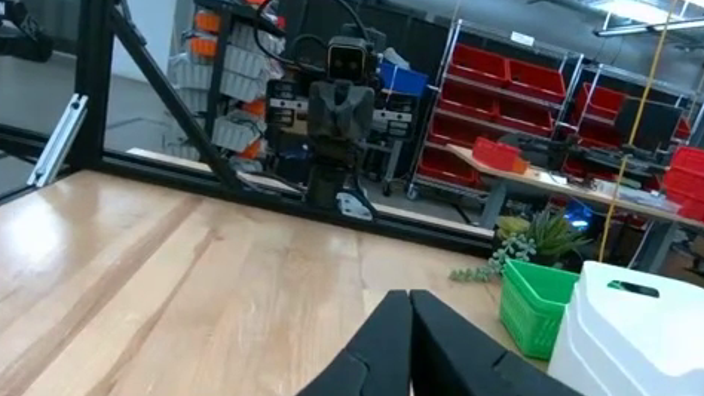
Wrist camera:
Input: How far back from the lens is point (x=615, y=48)?
Options: 4.52 metres | 2.46 metres | 1.34 metres
Output: 4.52 metres
Input: I want to know how far point (x=617, y=361) is from point (x=367, y=91).
Options: 0.10 metres | 0.05 metres | 0.19 metres | 0.37 metres
Output: 0.37 metres
Input: Based on this photo, what's the distance between point (x=680, y=76) and point (x=106, y=378)?
Options: 5.44 metres | 3.43 metres
Output: 5.44 metres
Input: Estimate how far from the lens point (x=680, y=76) is.
Options: 4.49 metres | 8.32 metres
Output: 4.49 metres
Input: Checking: how far is point (x=617, y=361) from my camera right now?
Options: 0.64 metres | 0.35 metres | 0.19 metres | 0.11 metres
Output: 0.35 metres
Input: Length of the straight line joining point (x=241, y=245) and point (x=317, y=97)?
Options: 0.20 metres | 0.38 metres
Output: 0.20 metres
Input: Camera-to-point (x=241, y=245) range?
Options: 0.29 metres | 0.59 metres
Output: 0.59 metres
